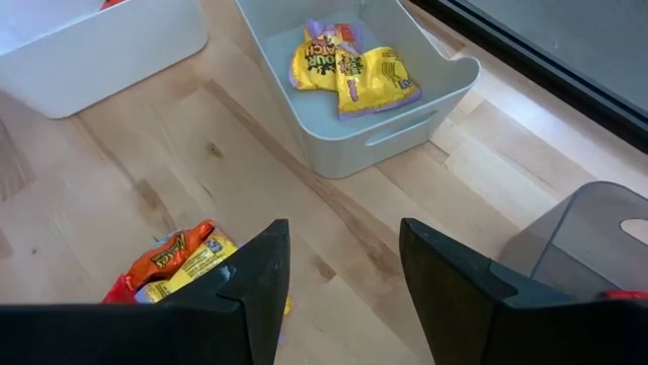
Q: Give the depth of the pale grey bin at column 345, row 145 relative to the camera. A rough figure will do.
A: 22 centimetres
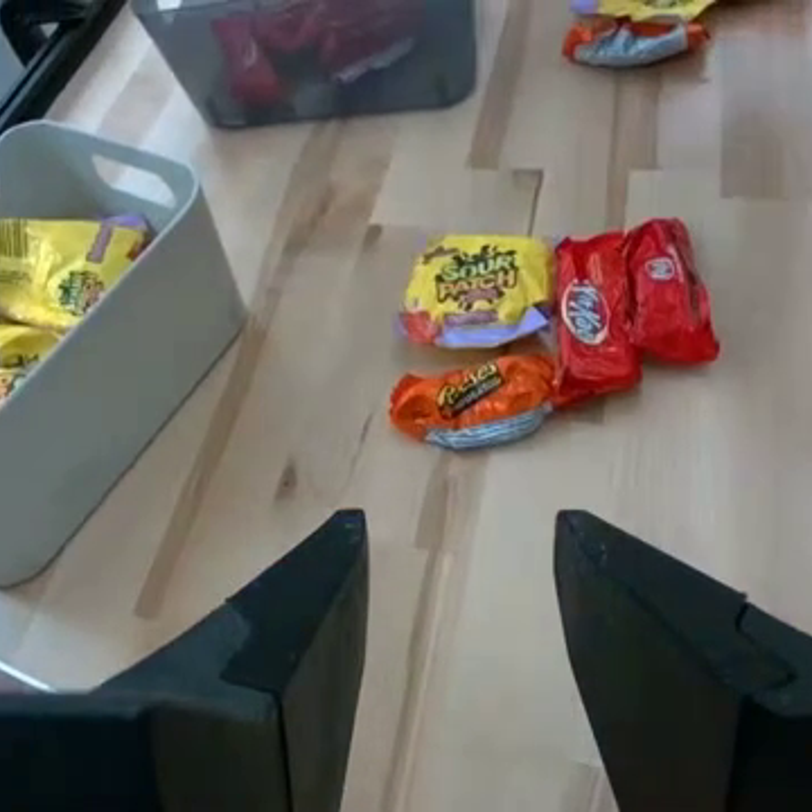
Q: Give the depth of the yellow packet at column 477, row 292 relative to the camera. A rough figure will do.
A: 34 centimetres
